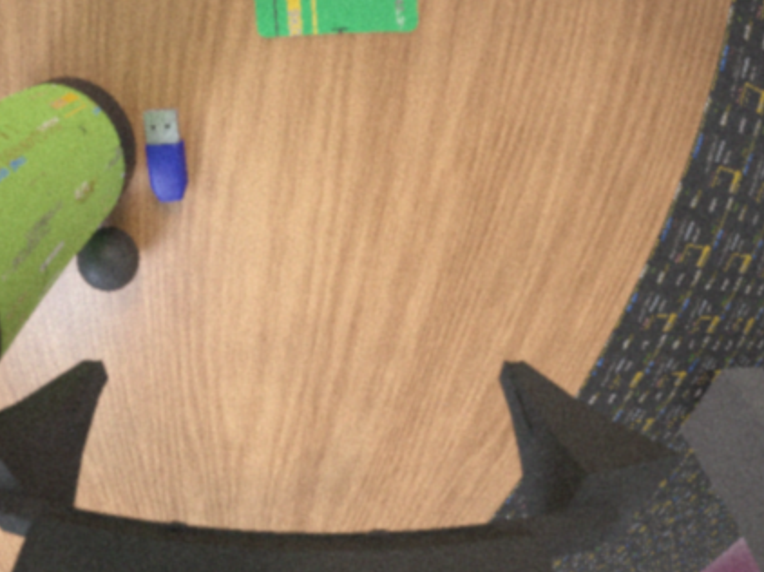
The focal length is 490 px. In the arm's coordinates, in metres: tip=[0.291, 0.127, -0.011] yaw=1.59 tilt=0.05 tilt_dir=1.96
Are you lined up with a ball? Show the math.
Ball: at (109, 259)
Going straight down, the gripper lands at: (300, 240)
Offset right in the image ≈ -0.070 m
Offset up in the image ≈ 0.007 m (measured parallel to the ground, though from here the point appears below the landing spot)
Image right, in the arm's axes = (cos(yaw), sin(yaw)) = (cos(1.59), sin(1.59)) = (-0.019, 1.000)
Image up, in the arm's axes = (-sin(yaw), cos(yaw)) = (-1.000, -0.019)
Move = offset right × image right + offset up × image up = -0.070 × (-0.019, 1.000) + 0.007 × (-1.000, -0.019) = (-0.006, -0.070) m
Target = tip + move = (0.291, 0.127) + (-0.006, -0.070) = (0.285, 0.057) m
Distance to move = √((-0.006)² + (-0.070)²) = 0.070 m
Lined up (within 0.02 m)? 0.070 ≥ 0.02, so no
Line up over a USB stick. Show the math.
USB stick: at (165, 154)
Going straight down, the gripper lands at: (300, 240)
Offset right in the image ≈ -0.046 m
Offset up in the image ≈ 0.041 m
Image right, in the arm's axes = (cos(yaw), sin(yaw)) = (cos(1.59), sin(1.59)) = (-0.019, 1.000)
Image up, in the arm's axes = (-sin(yaw), cos(yaw)) = (-1.000, -0.019)
Move = offset right × image right + offset up × image up = -0.046 × (-0.019, 1.000) + 0.041 × (-1.000, -0.019) = (-0.040, -0.047) m
Target = tip + move = (0.291, 0.127) + (-0.040, -0.047) = (0.251, 0.080) m
Distance to move = √((-0.040)² + (-0.047)²) = 0.062 m
Lined up before moving (within 0.02 m)? 0.062 ≥ 0.02, so no
